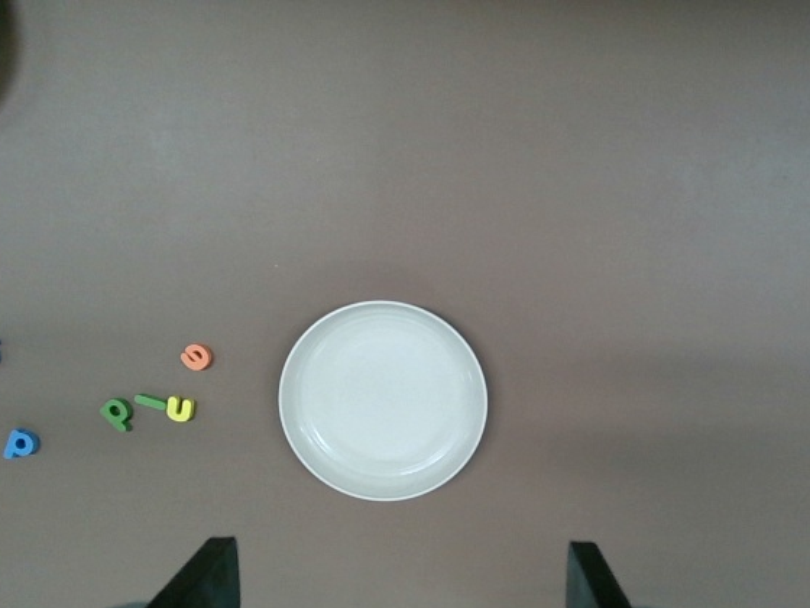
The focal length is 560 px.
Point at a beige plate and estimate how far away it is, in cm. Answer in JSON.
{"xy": [385, 400], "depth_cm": 55.6}
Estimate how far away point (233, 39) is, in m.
0.495
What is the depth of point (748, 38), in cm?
49.0
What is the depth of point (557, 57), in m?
0.495
